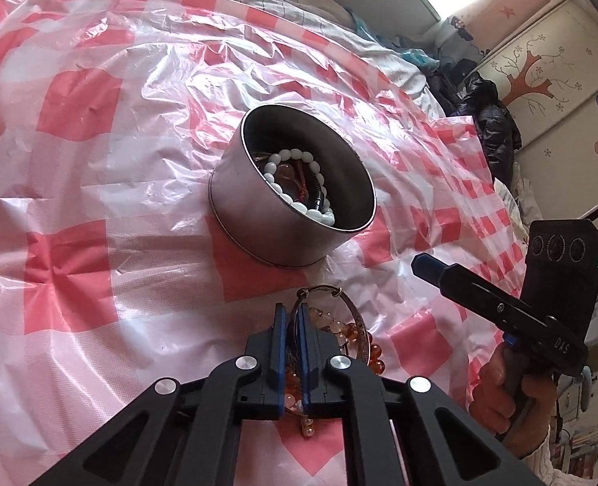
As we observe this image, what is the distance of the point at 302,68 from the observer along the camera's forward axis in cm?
33.4

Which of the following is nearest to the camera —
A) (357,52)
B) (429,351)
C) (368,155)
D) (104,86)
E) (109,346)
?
(109,346)

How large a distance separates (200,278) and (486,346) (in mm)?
355

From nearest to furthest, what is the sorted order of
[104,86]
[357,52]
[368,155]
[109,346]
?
[109,346] → [104,86] → [368,155] → [357,52]

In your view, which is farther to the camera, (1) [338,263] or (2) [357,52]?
(2) [357,52]

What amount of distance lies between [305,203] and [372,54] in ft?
2.412

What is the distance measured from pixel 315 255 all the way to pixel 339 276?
3.5cm

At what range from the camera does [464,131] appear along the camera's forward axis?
2.228 ft

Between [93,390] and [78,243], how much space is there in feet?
0.229

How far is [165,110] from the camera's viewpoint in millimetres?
143

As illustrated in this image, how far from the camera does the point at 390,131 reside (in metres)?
0.384

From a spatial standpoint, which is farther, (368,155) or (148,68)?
(368,155)

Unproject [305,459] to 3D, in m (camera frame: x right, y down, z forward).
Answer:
(0.005, 0.114, 0.103)

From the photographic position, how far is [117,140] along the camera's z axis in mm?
116

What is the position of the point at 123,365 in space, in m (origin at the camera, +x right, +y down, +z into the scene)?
(-0.074, 0.052, 0.083)

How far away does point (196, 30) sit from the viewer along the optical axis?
0.211 metres

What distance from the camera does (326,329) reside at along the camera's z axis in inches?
5.95

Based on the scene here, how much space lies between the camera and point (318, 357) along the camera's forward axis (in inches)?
3.18

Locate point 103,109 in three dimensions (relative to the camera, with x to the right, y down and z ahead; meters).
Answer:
(-0.120, -0.084, 0.111)

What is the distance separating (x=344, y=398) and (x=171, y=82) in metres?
0.220

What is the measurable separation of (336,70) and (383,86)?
0.193 m

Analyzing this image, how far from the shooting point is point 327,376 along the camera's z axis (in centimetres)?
7.3
